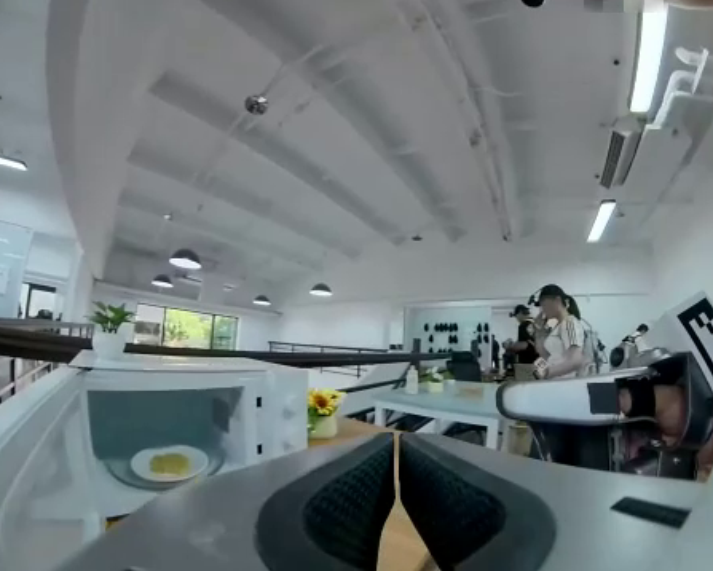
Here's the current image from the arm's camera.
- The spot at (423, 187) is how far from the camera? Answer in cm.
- Close to 358.8 centimeters.
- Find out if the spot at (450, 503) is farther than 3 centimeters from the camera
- Yep.
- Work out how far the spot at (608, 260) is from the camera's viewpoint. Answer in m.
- Around 3.034 meters.
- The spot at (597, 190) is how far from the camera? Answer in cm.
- Depth: 235.2 centimeters.
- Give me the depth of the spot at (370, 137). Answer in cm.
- It's 274.2 centimeters away.
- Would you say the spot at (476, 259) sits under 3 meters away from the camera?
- Nope.
